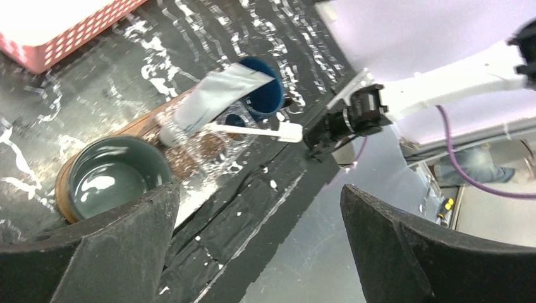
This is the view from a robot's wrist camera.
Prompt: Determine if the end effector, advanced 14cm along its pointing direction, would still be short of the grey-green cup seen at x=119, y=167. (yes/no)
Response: No.

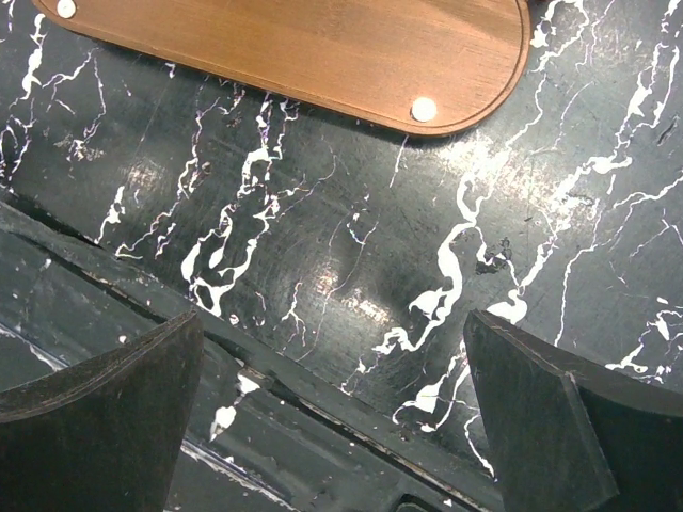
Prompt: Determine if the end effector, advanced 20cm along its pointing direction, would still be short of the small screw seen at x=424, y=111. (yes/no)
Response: No.

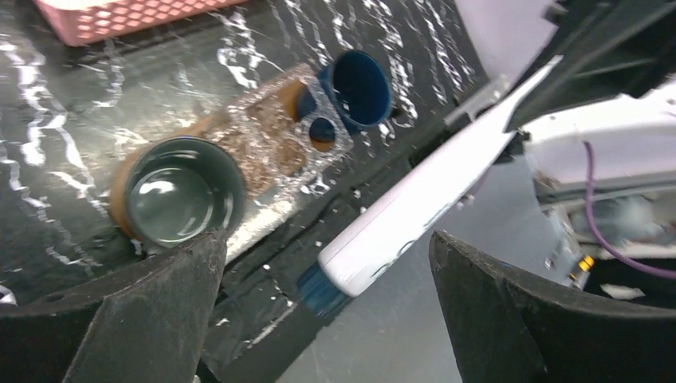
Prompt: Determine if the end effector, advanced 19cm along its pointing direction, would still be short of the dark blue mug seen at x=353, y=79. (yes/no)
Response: Yes.

